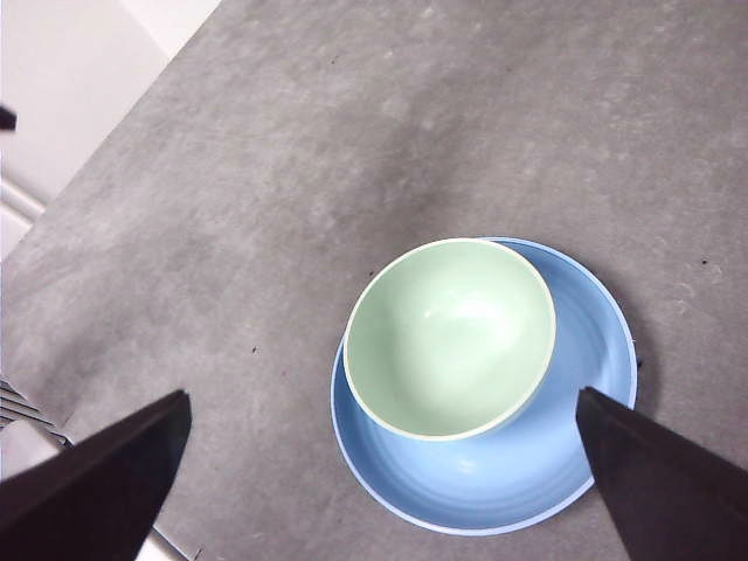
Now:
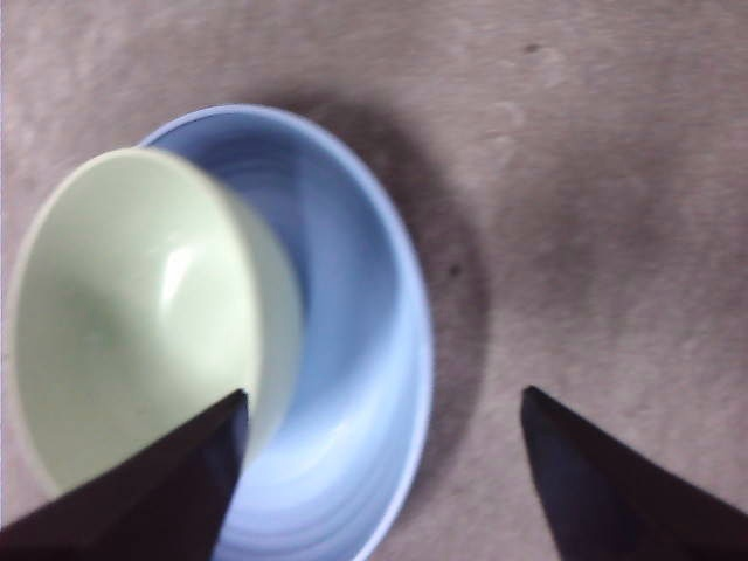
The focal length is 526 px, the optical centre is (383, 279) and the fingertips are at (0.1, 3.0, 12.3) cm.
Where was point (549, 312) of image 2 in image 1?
[701, 398]
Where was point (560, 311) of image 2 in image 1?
[708, 399]
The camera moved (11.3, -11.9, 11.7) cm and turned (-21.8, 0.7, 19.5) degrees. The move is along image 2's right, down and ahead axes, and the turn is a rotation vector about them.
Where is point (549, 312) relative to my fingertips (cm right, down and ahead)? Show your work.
Same point in image 1: (701, 398)
Lens distortion: small
Without the rotation = (701, 398) rotated by (21.8, -0.7, -19.5) degrees = (688, 84)
Disparity in y = 84 - 312 = -228 px
Pixels from centre = 84 - 279 = -195 px
Depth = (focal length × move down - pixels from centre × move ahead) / disparity = (526 × (-11.9) - (-195) × 11.7) / (-228) = (-6259.4 - (-2281.5)) / (-228) = -3977.9 / (-228) = 17.4 cm
Right of the camera = (x - centre x) × depth / focal length = (549 - 383) × 17.4 / 526 = 5.5 cm
Down from the camera = (y - centre y) × depth / focal length = (312 - 279) × 17.4 / 526 = 1.1 cm
From the fingertips = (right, down, depth) - fingertips = (5.5, 1.1, 17.4) - (0.1, 3.0, 12.3) = (5.4, -1.9, 5.1) cm
Between the fingers? no
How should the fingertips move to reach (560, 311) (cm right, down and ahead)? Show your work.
Same point in image 1: (708, 399)
Lens distortion: small
Without the rotation = (708, 399) rotated by (21.8, -0.7, -19.5) degrees = (695, 83)
Disparity in y = 83 - 311 = -228 px
Pixels from centre = 83 - 279 = -196 px
Depth = (focal length × move down - pixels from centre × move ahead) / disparity = (526 × (-11.9) - (-196) × 11.7) / (-228) = (-6259.4 - (-2293.2)) / (-228) = -3966.2 / (-228) = 17.4 cm
Right of the camera = (x - centre x) × depth / focal length = (560 - 383) × 17.4 / 526 = 5.9 cm
Down from the camera = (y - centre y) × depth / focal length = (311 - 279) × 17.4 / 526 = 1.1 cm
From the fingertips = (right, down, depth) - fingertips = (5.9, 1.1, 17.4) - (0.1, 3.0, 12.3) = (5.8, -1.9, 5.1) cm
Between the fingers? no
